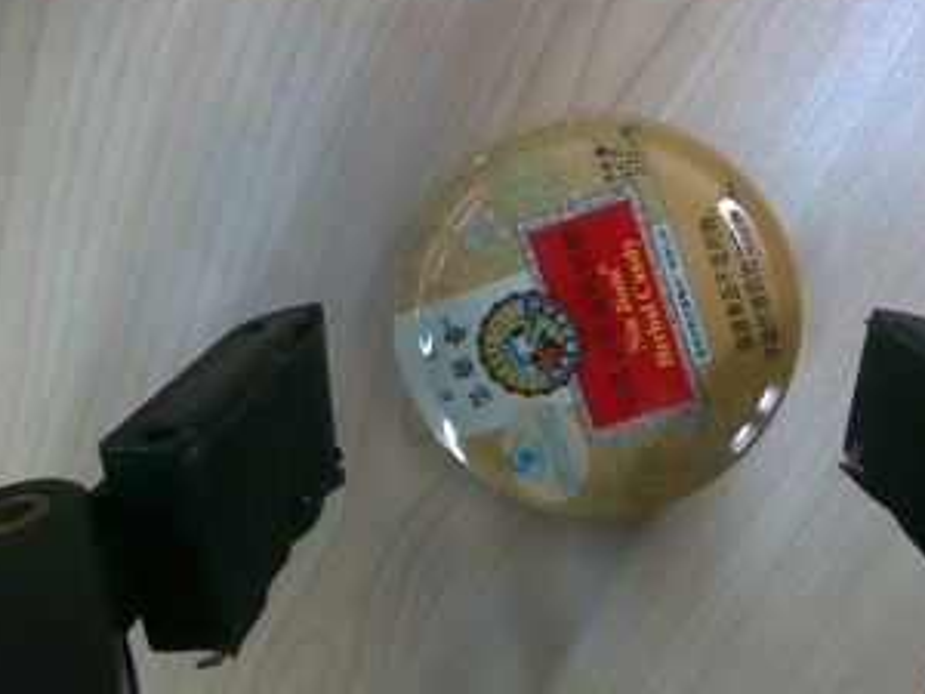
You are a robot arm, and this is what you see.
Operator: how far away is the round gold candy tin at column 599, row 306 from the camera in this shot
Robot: 11.5 cm
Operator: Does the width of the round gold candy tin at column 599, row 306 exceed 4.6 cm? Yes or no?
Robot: yes
